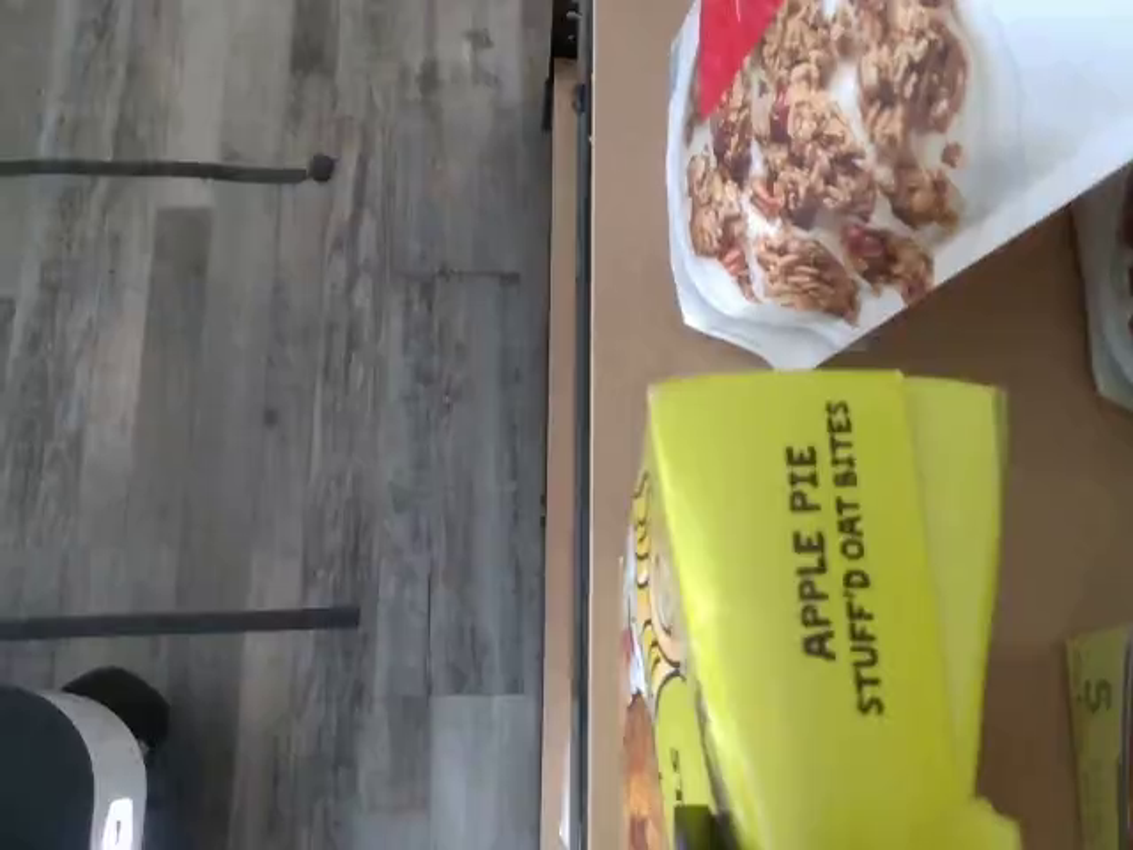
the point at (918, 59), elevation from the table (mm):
123
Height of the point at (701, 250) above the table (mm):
30
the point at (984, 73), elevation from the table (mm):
133
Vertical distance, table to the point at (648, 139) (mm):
0
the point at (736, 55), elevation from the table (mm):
68
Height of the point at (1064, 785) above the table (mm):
0
